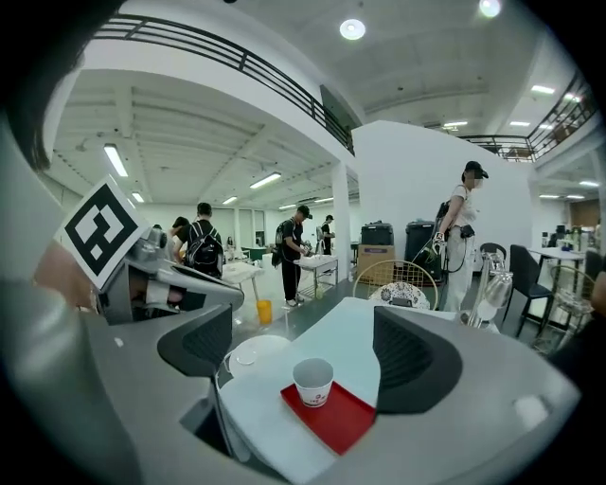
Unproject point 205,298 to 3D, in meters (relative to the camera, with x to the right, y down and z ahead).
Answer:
(-0.092, 0.058, 0.118)

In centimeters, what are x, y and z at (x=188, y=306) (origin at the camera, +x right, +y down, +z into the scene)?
(-10.3, 6.2, 10.4)

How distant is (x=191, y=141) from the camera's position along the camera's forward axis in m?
1.77

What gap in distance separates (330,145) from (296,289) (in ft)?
8.63

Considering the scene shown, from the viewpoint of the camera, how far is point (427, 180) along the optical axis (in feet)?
7.13

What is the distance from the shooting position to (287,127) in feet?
5.23

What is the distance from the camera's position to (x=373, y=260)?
224.2cm

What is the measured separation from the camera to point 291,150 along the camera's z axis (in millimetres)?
2564

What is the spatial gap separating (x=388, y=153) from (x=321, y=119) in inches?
64.76

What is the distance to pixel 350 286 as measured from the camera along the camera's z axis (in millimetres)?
2247

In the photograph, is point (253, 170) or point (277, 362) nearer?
point (277, 362)

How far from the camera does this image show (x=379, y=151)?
2769 mm

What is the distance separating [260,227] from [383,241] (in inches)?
201.21

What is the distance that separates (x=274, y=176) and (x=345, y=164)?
155.5 centimetres

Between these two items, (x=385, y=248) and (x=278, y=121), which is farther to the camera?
(x=385, y=248)

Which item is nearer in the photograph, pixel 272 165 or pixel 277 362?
pixel 277 362

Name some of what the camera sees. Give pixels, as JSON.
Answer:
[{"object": "cup", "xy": [311, 383]}]

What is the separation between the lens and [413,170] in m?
2.34
